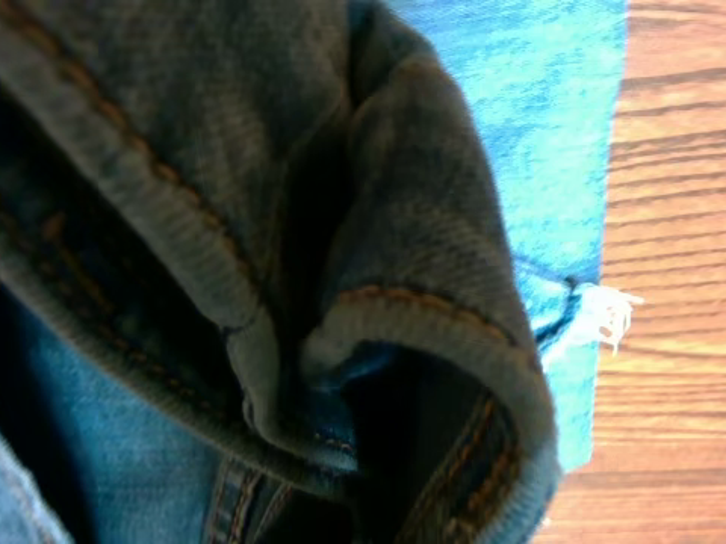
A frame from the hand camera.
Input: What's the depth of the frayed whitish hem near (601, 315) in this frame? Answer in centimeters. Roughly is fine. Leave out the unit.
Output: 19
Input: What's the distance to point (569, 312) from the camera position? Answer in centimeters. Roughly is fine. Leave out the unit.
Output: 18
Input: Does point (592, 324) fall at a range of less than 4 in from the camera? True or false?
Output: false
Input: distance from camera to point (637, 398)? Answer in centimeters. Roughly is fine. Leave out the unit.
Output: 21
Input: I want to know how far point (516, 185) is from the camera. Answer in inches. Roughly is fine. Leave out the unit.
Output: 6
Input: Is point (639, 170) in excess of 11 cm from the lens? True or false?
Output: true
